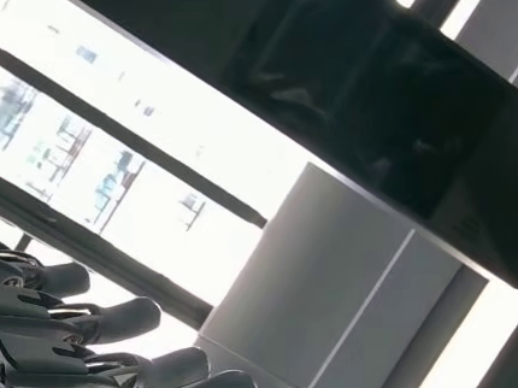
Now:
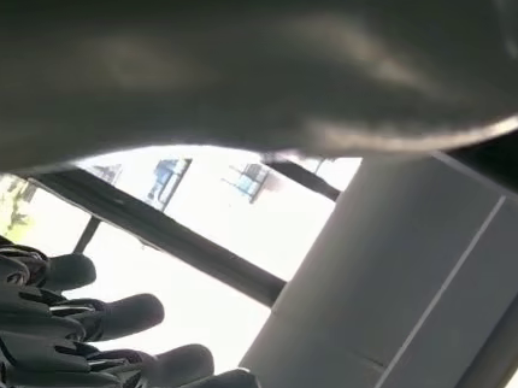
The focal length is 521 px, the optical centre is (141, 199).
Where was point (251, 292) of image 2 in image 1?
[180, 315]
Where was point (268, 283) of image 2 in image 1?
[196, 307]
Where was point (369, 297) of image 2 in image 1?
[291, 323]
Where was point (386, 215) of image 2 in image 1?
[308, 245]
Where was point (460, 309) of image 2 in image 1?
[374, 336]
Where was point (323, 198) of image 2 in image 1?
[251, 225]
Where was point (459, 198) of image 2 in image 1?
[375, 231]
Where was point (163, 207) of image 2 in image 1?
[99, 231]
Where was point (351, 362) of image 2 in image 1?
[272, 386]
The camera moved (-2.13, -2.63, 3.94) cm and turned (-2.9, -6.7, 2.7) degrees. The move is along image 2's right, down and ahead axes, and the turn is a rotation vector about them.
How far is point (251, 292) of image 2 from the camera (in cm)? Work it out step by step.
In image 1: (180, 315)
Lens distortion: small
Corrected for the turn = (180, 315) rotated by (2.9, 6.7, -2.7) degrees = (246, 286)
Parallax in y = 286 - 292 = -6 px, too small to triangulate
Depth by eye: about 309.0 cm
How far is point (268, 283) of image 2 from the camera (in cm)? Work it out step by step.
In image 1: (196, 307)
Lens distortion: small
Corrected for the turn = (196, 307) rotated by (2.9, 6.7, -2.7) degrees = (262, 277)
Parallax in x = 262 - 268 = -6 px, too small to triangulate
Depth by eye: about 306.5 cm
